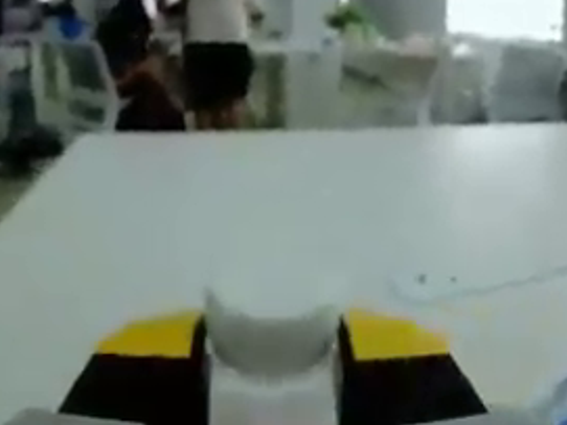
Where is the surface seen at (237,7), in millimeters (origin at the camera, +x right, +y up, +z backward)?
(-253, 1124, -2258)

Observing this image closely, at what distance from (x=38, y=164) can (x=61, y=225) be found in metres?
2.67

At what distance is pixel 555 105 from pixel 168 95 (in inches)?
85.24

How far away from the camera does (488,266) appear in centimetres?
44.2

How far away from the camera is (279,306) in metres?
0.10

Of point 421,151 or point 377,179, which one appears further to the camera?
point 421,151

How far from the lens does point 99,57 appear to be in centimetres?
199.6

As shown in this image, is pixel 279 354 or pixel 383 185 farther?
pixel 383 185

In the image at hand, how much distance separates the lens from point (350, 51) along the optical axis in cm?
301.8

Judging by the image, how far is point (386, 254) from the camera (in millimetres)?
474

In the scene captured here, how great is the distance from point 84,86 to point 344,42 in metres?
1.82

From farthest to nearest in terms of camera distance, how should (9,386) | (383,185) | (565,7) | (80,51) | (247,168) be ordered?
(565,7) → (80,51) → (247,168) → (383,185) → (9,386)

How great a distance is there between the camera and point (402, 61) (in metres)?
2.94

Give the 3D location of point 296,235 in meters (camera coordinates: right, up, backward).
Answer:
(0.015, -0.027, -0.515)

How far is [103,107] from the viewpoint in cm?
214.7

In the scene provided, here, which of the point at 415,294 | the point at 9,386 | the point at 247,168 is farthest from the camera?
the point at 247,168

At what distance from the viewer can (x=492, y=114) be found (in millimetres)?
2195

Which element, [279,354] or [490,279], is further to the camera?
[490,279]

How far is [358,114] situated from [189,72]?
1.23 m

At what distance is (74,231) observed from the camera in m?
0.49

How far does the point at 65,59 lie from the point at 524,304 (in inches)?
98.47

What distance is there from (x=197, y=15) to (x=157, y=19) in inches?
28.55

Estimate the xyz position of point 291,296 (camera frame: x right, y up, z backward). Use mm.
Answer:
(2, -21, -109)
